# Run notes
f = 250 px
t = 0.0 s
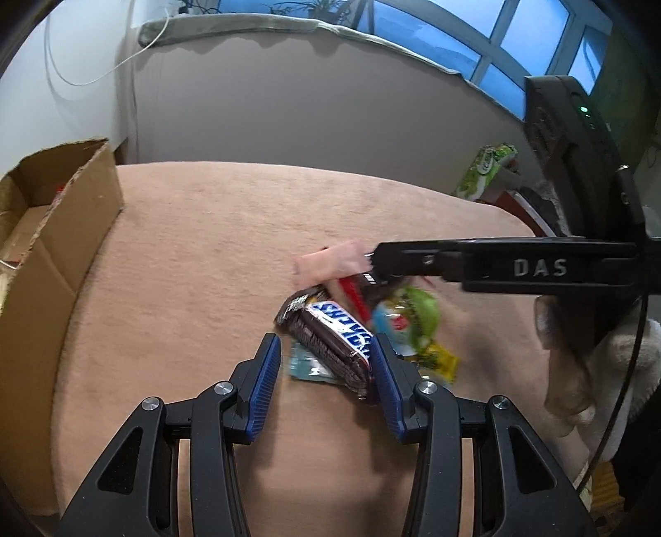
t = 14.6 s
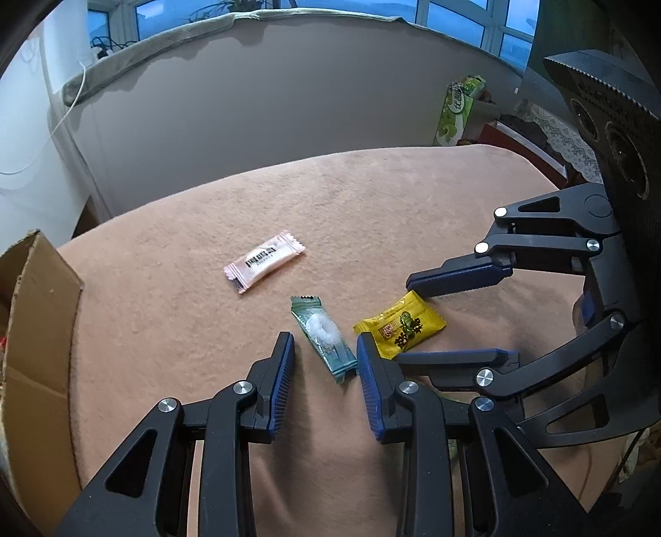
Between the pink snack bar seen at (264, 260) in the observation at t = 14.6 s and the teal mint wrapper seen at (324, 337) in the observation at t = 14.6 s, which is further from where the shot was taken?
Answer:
pink snack bar
